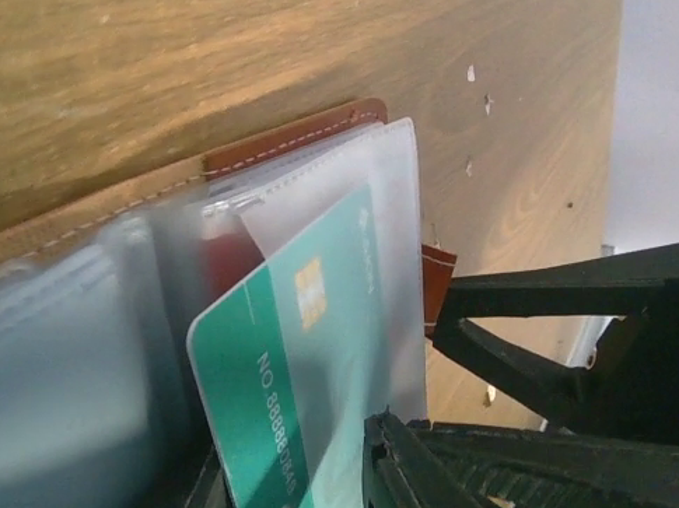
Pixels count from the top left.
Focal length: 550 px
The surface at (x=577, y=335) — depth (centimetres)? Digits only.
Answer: 48.3
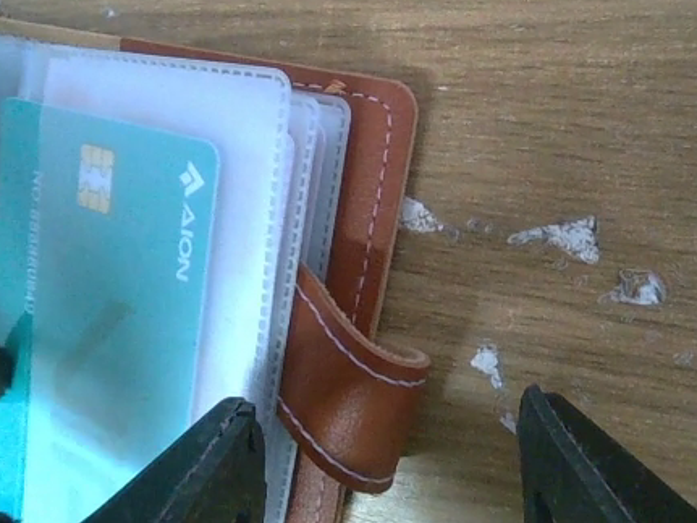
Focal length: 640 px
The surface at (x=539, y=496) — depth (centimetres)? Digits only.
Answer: 9.1
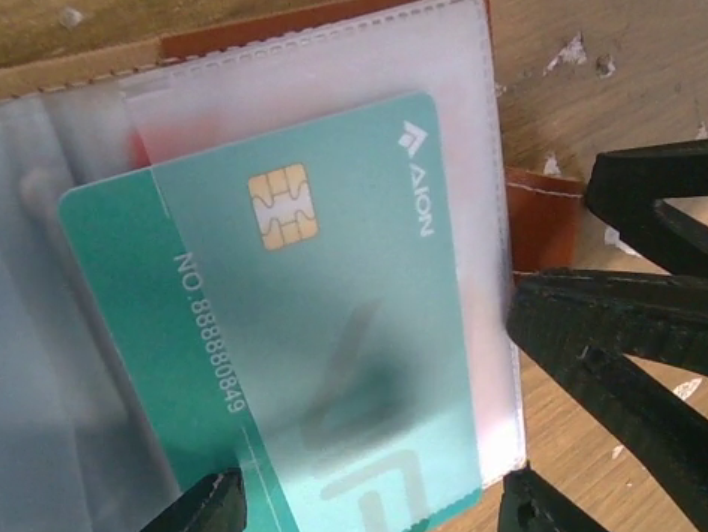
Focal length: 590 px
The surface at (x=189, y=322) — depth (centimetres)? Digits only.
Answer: 8.3
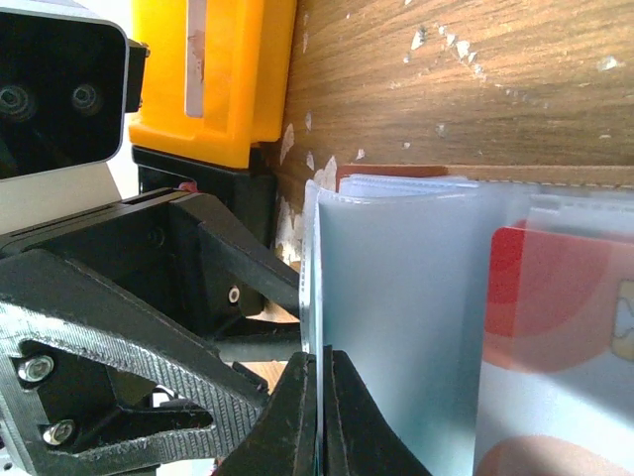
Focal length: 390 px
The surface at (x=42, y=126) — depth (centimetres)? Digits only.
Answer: 10.7
